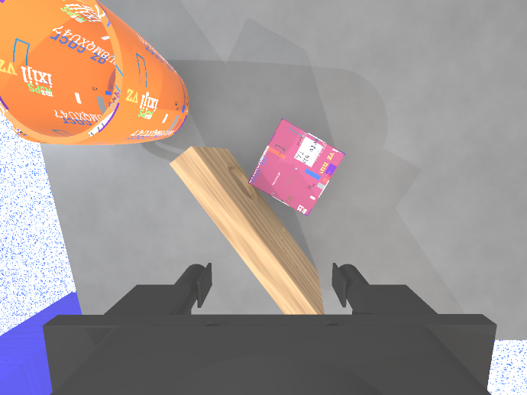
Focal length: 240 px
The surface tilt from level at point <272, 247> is 89 degrees.
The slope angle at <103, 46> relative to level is 84 degrees.
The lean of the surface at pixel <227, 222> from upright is 90 degrees.
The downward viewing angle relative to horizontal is 77 degrees.
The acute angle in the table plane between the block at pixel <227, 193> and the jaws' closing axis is 54 degrees.
